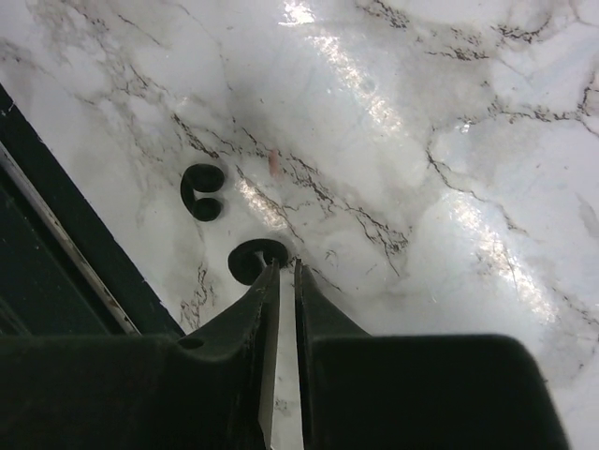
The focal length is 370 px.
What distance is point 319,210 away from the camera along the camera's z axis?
16.9 cm

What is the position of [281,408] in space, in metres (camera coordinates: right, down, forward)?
(-0.010, 0.091, 0.184)

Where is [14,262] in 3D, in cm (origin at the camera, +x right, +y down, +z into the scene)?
(-16.2, 2.0, 20.4)

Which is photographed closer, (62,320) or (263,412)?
(263,412)

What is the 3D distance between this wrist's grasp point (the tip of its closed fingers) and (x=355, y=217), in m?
0.042

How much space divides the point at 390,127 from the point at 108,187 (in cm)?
14.3

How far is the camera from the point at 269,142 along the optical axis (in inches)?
6.69

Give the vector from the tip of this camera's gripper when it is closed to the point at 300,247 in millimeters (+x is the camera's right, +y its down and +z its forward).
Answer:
(6, -10, 24)

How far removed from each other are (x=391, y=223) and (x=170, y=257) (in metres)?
0.110

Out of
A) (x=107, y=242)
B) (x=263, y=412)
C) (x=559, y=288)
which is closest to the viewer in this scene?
(x=263, y=412)

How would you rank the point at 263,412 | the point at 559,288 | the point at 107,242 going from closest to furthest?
the point at 263,412, the point at 559,288, the point at 107,242

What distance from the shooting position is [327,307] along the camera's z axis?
9.9 cm

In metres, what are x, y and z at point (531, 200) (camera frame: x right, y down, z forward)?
(0.096, -0.011, 0.153)

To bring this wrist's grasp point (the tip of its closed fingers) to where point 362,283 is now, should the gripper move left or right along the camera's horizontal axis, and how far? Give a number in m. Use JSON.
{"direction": "right", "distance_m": 0.034}

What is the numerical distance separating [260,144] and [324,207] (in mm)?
41

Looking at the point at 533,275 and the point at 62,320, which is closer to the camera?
the point at 533,275

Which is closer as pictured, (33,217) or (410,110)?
(410,110)

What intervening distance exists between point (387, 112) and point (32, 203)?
0.195 m

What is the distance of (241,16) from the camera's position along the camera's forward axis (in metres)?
0.166

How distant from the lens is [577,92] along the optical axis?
5.72 inches

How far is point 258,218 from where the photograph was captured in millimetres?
175

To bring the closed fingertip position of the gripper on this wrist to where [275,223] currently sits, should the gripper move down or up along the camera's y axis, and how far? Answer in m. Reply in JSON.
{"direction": "up", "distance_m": 0.021}

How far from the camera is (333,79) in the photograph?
16.2 cm

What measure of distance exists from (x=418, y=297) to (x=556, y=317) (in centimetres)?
5.8

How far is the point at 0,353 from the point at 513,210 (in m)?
0.169

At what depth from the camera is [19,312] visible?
8.12 inches

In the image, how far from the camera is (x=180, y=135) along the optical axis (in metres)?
0.177
